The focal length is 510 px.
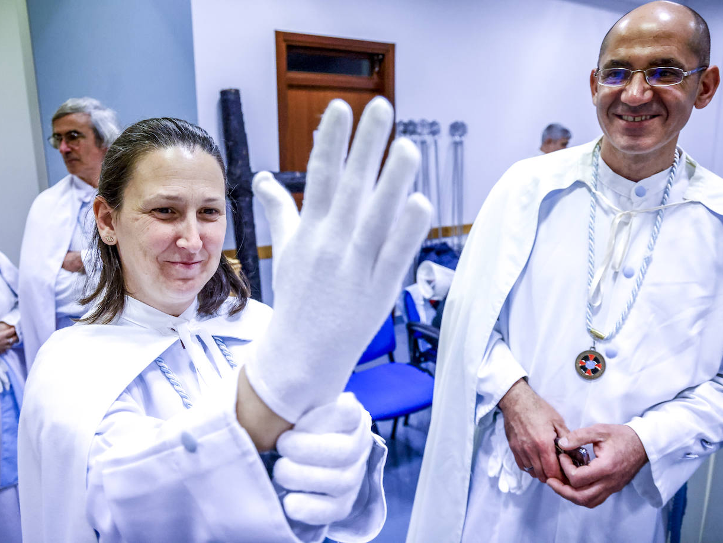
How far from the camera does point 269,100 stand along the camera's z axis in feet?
13.9

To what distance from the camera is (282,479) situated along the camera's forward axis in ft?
2.16

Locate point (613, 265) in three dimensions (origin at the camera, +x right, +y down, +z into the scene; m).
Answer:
(0.65, -0.02, 1.32)

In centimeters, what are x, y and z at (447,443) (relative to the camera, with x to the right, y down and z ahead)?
(24, 49, 146)

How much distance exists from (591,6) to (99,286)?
6.75 meters

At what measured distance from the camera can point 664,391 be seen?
1.26m

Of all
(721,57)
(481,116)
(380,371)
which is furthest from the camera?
(721,57)

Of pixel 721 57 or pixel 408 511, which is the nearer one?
pixel 408 511

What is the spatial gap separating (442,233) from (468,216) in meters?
0.41

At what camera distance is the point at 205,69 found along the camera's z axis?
12.8 ft

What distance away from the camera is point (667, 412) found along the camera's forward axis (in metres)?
1.23

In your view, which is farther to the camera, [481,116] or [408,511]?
[481,116]

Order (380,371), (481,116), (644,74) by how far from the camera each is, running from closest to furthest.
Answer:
(644,74) → (380,371) → (481,116)

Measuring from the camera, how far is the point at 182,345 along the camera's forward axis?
1.03 meters

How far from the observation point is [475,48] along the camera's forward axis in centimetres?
532

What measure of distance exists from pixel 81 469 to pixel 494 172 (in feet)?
18.0

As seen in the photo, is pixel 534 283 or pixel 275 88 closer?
pixel 534 283

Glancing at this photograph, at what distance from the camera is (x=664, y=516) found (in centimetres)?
140

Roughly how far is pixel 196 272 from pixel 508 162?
5.44 m

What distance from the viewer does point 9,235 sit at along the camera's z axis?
3322 mm

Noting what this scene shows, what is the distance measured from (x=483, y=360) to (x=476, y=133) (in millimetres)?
4574

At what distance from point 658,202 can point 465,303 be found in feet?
1.87

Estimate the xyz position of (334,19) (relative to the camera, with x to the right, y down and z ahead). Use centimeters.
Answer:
(-24, -220, 445)
